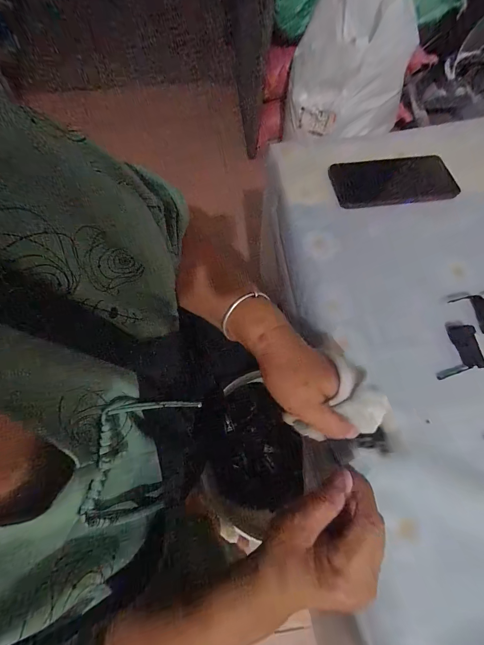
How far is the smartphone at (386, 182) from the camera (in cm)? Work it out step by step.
Opposite edges: (332, 189), (454, 178)
Physical size across the view ≈ 17.5 cm
Size in pixels = √((454 - 332)² + (189 - 178)²) = 122 px
Focal length ≈ 280 px
Distance = focal length · physical size / size in pixels = 280 · 17.5 / 122 = 40.2 cm
